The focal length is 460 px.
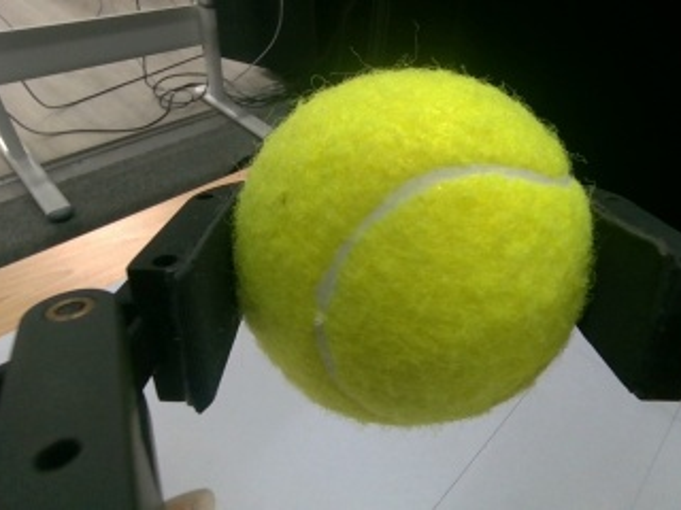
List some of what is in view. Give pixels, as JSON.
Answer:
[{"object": "tennis ball", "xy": [411, 243]}]

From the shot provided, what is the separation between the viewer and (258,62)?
2.051 metres

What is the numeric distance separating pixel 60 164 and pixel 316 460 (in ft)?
5.642

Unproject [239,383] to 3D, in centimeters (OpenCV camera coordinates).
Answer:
(-7.2, 9.3, 33.7)

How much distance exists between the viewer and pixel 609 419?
0.332 m

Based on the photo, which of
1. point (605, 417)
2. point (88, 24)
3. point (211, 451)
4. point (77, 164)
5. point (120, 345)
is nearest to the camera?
point (120, 345)

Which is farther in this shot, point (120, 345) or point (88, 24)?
point (88, 24)

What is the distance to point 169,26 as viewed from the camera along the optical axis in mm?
1743

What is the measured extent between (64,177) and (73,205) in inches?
6.67

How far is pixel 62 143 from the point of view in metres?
1.758

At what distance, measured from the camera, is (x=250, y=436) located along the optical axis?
0.309 meters

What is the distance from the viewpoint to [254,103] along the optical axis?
209.3 centimetres

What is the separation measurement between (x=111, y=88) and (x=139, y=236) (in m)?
1.969

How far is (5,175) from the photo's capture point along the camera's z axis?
159.6cm

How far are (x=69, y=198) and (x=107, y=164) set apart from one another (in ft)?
0.700

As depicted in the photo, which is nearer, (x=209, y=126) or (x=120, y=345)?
(x=120, y=345)

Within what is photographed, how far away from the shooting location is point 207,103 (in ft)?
6.760

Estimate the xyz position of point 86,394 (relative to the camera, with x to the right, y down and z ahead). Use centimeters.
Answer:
(-3.1, 1.7, 5.8)
